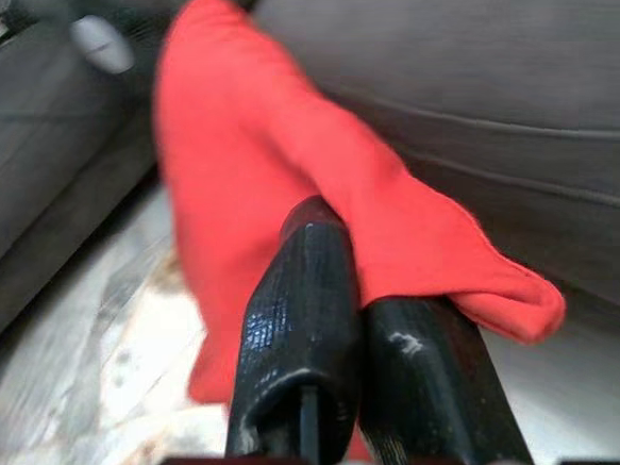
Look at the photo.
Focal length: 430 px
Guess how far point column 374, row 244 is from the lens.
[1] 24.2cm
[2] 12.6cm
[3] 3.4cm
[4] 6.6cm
4
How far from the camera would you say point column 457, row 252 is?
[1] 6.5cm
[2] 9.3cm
1
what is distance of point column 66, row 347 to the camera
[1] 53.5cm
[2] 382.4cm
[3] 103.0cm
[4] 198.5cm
3
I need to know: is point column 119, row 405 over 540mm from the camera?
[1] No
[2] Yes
2
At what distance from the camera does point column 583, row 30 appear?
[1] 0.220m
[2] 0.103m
1
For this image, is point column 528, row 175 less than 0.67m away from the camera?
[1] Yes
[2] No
1
